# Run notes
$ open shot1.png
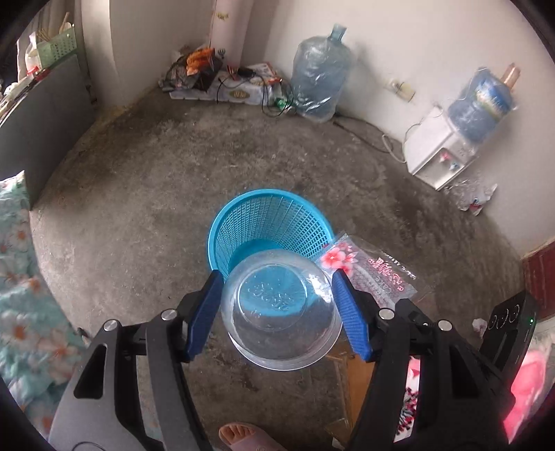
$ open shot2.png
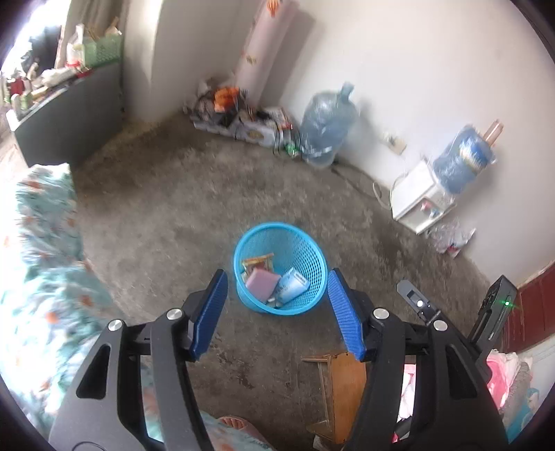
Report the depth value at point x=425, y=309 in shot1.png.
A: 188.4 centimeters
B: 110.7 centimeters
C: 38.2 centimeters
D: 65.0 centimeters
D
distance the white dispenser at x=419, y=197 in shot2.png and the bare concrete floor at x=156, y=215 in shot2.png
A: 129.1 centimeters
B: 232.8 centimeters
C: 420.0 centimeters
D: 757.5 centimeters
A
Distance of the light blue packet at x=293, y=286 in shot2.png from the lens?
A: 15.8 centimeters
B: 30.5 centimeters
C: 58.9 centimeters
C
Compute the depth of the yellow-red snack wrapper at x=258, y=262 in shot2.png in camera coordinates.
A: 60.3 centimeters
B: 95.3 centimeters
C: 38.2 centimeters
A
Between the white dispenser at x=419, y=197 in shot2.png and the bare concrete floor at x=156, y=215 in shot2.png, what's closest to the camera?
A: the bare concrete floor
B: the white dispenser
A
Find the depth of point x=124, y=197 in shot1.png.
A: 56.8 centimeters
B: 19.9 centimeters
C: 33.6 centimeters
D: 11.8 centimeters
A
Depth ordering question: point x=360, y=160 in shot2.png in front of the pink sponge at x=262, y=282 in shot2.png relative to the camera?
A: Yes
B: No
B
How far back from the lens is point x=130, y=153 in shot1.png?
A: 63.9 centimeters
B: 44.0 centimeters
A
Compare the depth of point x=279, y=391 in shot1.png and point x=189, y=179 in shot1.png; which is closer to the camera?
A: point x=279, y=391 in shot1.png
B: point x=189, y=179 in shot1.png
A
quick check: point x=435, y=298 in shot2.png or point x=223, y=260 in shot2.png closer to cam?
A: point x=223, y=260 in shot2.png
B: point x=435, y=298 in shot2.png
A
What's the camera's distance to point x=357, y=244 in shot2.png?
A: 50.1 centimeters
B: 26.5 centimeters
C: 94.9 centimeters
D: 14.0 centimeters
C
